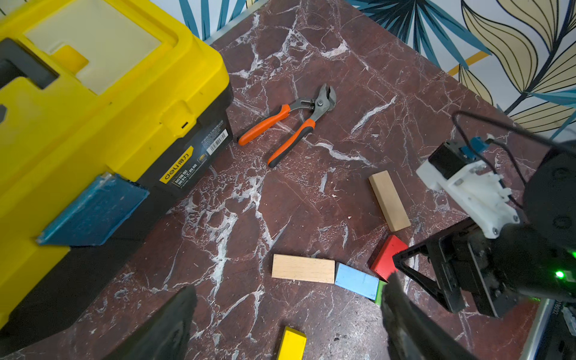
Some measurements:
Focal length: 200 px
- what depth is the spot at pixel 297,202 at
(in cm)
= 33.0
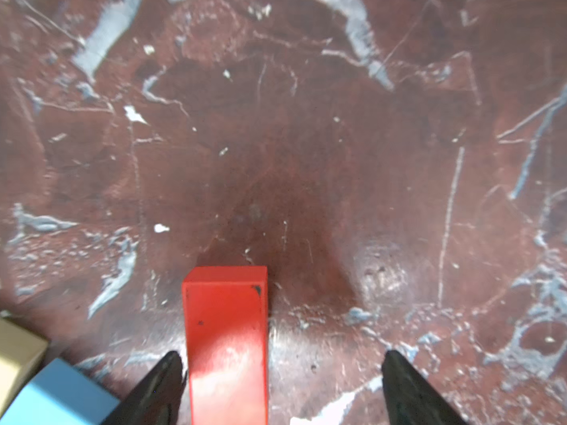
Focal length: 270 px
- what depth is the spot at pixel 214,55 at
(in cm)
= 9.5
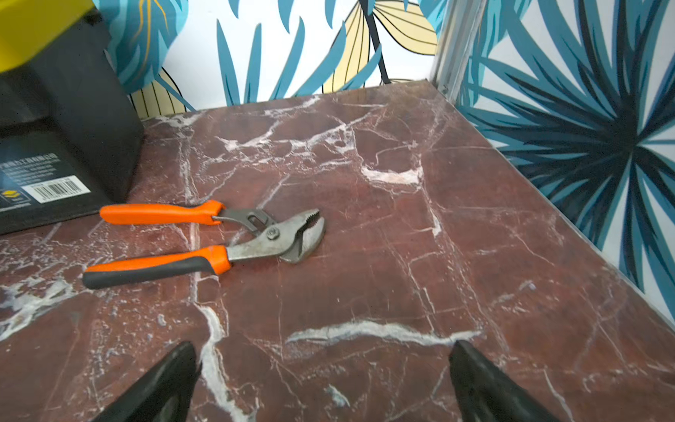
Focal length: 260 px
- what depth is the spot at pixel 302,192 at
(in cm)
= 26.4
